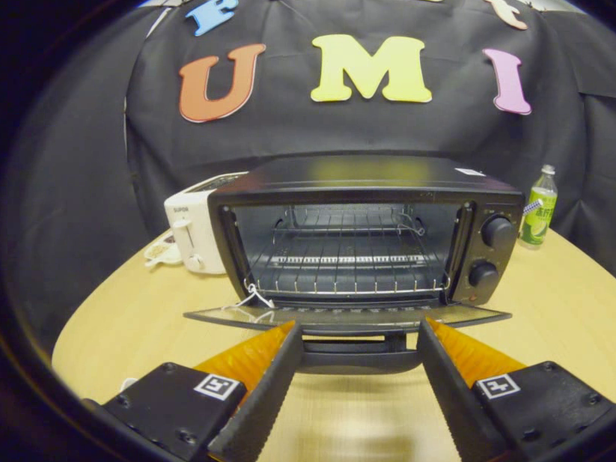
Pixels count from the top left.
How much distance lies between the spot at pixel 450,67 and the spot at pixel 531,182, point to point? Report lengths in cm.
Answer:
Roughly 50.8cm.
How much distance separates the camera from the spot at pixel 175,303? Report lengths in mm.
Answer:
Around 313mm.
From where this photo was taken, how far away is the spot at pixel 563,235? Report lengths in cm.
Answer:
The depth is 55.0cm.
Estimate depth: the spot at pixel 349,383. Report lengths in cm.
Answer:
17.5cm.
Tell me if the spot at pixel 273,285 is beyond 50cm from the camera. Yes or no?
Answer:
No
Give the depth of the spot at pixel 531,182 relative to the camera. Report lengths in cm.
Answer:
Somewhere near 51.9cm.
